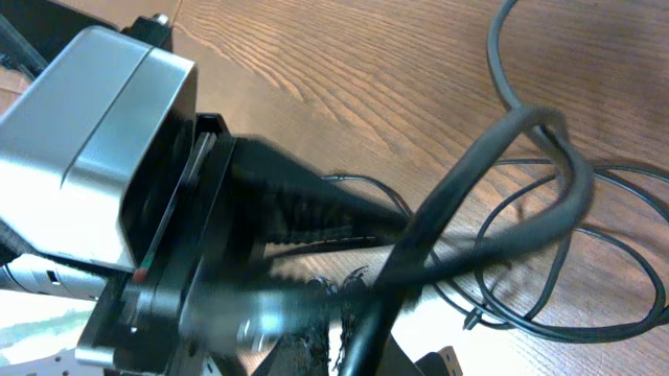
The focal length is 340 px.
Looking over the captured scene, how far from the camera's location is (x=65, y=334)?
41.01 inches

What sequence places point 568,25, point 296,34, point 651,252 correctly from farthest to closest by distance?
point 296,34
point 568,25
point 651,252

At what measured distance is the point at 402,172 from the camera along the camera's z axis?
1.230 feet

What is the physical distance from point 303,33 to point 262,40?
3.75 inches

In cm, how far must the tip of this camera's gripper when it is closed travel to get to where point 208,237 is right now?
5.0

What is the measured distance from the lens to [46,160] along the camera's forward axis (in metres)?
0.067

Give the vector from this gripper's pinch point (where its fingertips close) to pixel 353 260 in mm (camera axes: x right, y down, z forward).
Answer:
(26, 52, 304)

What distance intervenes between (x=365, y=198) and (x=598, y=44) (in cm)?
28.2

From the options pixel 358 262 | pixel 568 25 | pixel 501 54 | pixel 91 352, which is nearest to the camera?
pixel 91 352

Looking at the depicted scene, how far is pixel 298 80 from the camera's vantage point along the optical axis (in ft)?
1.631

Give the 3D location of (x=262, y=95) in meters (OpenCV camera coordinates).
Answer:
(-0.110, -0.145, 0.543)

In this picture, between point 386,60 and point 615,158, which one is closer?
point 615,158

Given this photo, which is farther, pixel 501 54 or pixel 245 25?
pixel 245 25

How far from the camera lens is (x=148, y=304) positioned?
0.343ft

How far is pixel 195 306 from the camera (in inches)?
4.11

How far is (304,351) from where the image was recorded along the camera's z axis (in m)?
0.060

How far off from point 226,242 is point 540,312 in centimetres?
27.6

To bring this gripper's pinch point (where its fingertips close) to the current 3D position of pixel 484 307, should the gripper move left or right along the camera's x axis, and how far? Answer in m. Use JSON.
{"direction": "right", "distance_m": 0.138}

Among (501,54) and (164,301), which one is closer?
(164,301)

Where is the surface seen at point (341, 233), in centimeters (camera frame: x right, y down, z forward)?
(0.4, 2.1, 15.0)

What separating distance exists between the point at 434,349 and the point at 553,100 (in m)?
0.255

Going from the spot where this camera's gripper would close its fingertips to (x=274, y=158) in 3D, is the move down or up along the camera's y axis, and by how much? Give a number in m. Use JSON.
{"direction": "up", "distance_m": 0.046}

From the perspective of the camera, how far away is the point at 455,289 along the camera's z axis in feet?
1.068

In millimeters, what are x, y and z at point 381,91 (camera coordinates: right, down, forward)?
(59, -114, 407)

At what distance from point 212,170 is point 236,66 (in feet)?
1.740

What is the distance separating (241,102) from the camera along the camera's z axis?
22.61 inches
